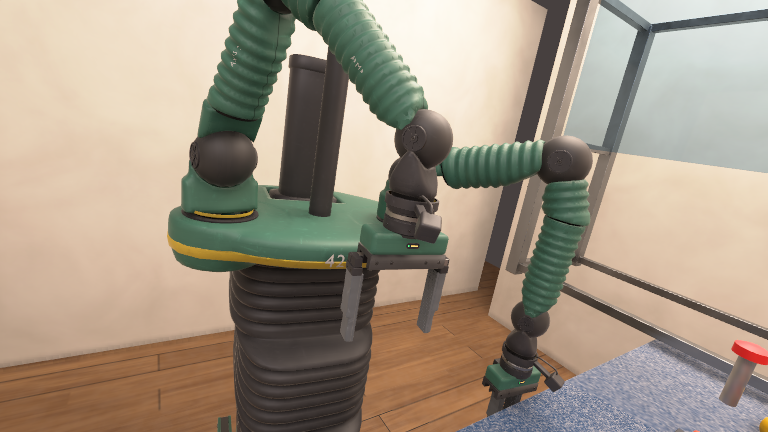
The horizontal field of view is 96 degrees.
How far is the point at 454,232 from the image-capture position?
2.647 meters

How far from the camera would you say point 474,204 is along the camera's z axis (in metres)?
2.674

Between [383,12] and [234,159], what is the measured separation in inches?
63.72

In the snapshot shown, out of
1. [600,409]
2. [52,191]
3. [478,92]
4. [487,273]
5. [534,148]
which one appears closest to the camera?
[534,148]

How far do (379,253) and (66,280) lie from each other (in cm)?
170.7

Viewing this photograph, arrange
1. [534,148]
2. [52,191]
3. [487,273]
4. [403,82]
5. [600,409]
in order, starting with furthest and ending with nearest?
[487,273] → [52,191] → [600,409] → [534,148] → [403,82]

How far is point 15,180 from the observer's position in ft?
4.276

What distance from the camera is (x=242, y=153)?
1.997 feet

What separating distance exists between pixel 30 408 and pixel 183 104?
1289 millimetres

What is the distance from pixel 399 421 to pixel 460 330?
3.064 ft

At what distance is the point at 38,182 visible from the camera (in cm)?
133.8

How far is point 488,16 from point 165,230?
87.79 inches

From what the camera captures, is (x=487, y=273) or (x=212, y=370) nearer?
(x=212, y=370)

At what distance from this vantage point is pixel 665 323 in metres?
1.699

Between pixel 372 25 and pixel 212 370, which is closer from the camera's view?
pixel 372 25

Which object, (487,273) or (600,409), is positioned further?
(487,273)

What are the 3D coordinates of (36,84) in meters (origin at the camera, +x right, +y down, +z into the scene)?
(-1.251, -0.474, 1.260)

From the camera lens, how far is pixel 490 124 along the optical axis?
251.7 centimetres

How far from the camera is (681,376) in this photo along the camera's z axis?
892 mm

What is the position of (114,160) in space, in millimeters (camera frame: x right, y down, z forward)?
(-1110, -229, 1441)

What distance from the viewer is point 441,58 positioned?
7.005 feet

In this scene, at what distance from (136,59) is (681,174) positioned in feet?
7.991

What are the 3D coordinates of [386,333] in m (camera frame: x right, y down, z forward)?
(0.015, 0.721, 2.148)
